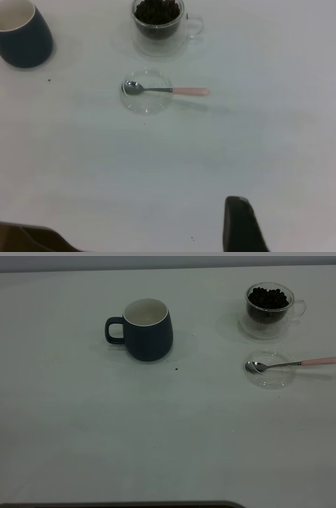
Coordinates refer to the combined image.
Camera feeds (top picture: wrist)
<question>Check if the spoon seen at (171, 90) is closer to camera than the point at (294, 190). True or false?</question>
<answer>false</answer>
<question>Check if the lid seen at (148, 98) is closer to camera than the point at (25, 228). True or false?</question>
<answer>false</answer>
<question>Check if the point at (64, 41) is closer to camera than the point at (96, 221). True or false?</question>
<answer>false</answer>
